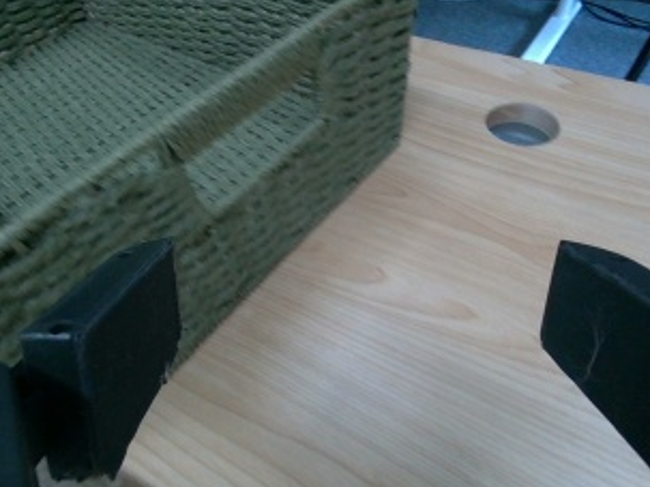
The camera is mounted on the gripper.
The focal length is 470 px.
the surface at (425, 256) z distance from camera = 260 mm
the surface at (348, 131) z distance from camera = 259 mm
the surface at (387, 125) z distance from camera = 294 mm
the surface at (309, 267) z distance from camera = 262 mm
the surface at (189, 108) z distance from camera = 171 mm
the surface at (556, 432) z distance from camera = 198 mm
